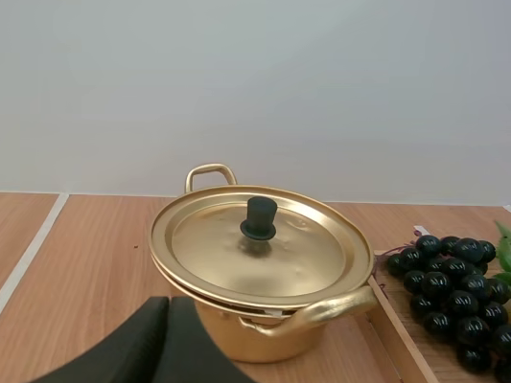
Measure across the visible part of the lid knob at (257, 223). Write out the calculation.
Physical size ≈ 3.3 cm
Endpoints: (257, 239), (259, 196)
Size in the image = √((259 − 257)² + (239 − 196)²) = 43 px
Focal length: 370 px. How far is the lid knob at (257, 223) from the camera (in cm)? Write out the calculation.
Depth = focal length × physical size ÷ size in the image = 370 × 3.3 ÷ 43 = 28.4 cm
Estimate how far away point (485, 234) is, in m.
0.459
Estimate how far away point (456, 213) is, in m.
0.505
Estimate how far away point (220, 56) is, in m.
0.411
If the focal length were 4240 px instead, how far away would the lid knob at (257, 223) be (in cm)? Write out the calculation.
Depth = focal length × physical size ÷ size in the image = 4240 × 3.3 ÷ 43 = 325.4 cm
